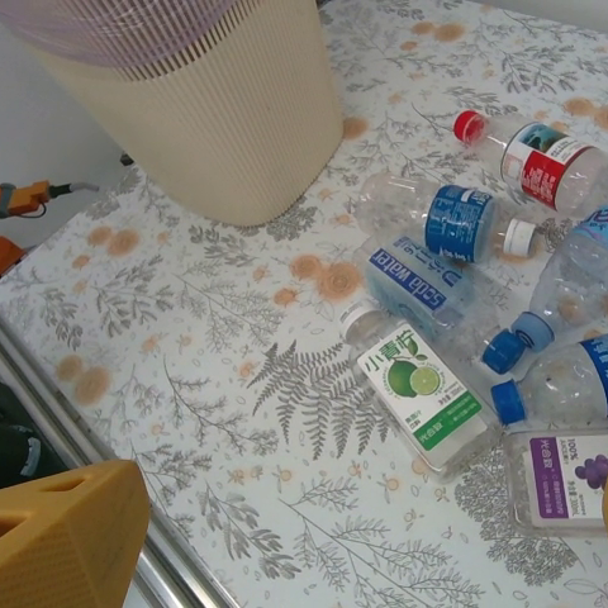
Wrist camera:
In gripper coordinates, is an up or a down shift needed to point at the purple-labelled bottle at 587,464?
Down
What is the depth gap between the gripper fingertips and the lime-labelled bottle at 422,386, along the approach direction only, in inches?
9.5in
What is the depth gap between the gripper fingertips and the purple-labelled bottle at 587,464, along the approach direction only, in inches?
7.0in
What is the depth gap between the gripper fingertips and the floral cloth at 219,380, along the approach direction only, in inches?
12.4in
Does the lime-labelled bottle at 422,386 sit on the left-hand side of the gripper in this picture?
No
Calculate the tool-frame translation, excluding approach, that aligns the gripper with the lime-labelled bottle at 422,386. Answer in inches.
1.5in right; 6.0in down
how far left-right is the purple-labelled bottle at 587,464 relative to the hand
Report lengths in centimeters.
14.0cm right
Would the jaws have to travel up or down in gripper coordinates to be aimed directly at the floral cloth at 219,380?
Down
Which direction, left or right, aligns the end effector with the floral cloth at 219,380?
Left
